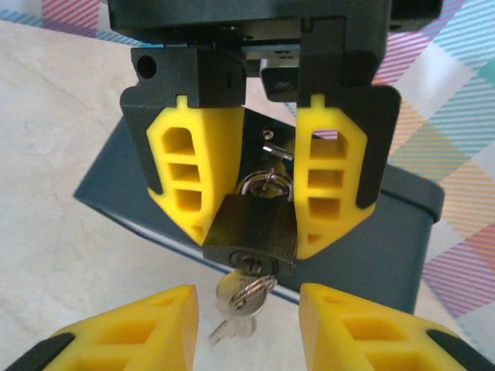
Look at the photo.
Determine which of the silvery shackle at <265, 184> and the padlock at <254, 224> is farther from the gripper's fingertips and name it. The silvery shackle
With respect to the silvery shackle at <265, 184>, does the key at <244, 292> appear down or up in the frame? Down
